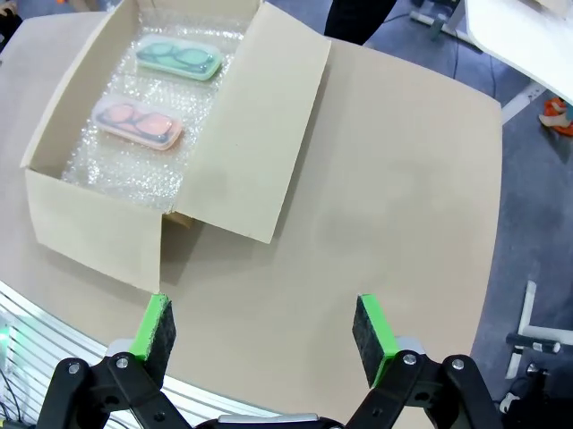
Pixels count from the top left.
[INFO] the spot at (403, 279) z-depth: 43.4 centimeters
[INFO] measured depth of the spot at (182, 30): 48.6 centimeters
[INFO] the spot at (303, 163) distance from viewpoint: 46.3 centimeters
